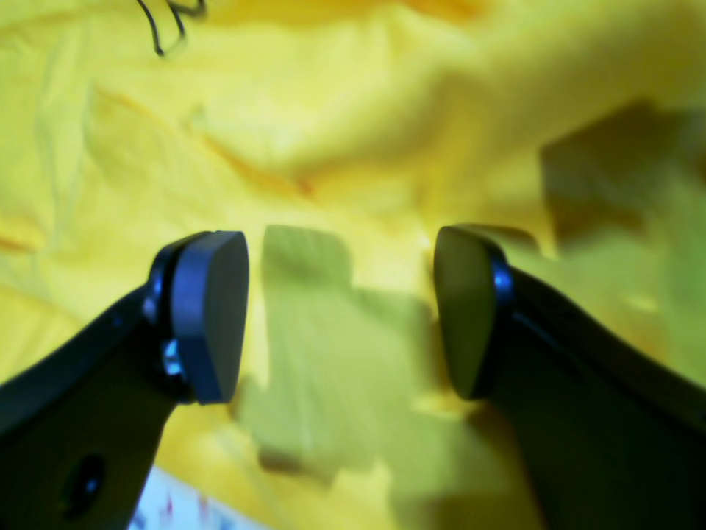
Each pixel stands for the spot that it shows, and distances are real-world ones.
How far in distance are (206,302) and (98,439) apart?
29 millimetres

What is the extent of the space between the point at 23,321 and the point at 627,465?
240mm

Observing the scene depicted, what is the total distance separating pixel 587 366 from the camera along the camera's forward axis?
0.209ft

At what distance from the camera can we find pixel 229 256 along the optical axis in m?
0.10

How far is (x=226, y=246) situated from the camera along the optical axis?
9.3cm

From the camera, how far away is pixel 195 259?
8.2 centimetres

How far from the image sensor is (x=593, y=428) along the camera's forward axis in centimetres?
6.4

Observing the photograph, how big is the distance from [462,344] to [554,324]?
2.7 cm

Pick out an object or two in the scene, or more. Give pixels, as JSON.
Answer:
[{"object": "cloth", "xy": [334, 133]}]

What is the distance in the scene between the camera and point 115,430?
6.8 cm

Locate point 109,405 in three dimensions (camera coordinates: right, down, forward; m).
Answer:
(-0.042, 0.024, 0.067)

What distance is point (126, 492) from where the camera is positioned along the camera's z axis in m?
0.07

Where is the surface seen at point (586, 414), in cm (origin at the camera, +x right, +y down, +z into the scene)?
(3.7, 2.4, 6.5)

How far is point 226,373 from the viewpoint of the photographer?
3.60 inches
